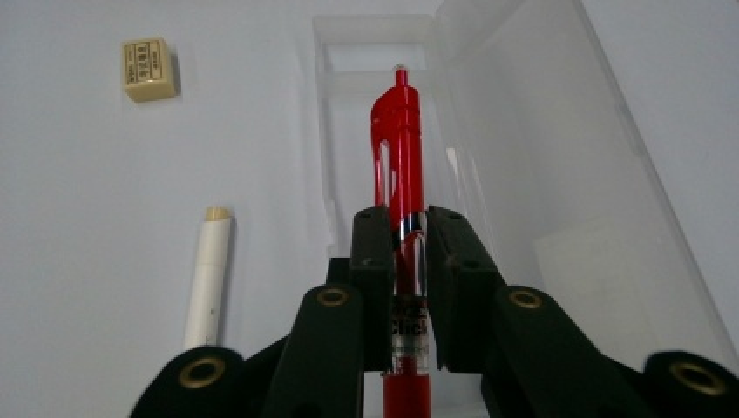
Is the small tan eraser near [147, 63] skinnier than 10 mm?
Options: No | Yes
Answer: No
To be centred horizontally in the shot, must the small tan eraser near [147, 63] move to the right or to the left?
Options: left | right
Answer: right
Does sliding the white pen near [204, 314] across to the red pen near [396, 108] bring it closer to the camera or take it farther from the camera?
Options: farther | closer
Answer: closer
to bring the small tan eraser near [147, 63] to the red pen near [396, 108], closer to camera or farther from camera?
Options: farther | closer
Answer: closer
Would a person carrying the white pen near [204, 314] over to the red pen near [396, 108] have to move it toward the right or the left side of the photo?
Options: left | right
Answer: right
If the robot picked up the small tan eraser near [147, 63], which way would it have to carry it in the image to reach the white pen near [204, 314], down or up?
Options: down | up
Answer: down
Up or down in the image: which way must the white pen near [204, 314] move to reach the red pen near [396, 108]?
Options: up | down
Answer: up
